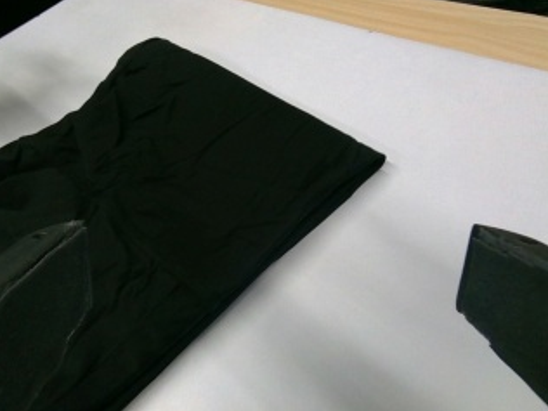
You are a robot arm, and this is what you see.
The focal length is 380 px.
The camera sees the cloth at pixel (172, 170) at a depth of 0.23 m.
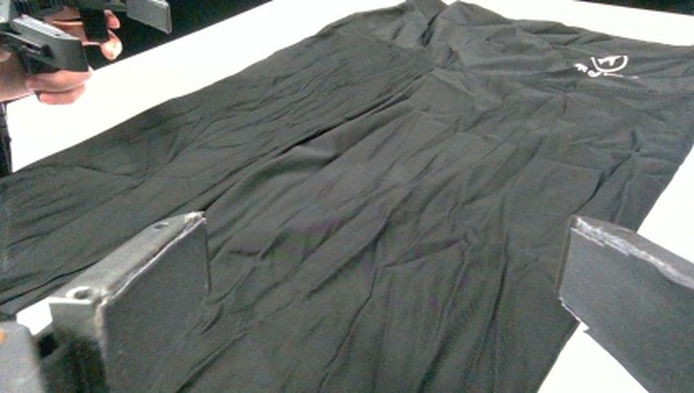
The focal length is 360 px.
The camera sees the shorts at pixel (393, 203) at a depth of 0.21 m.
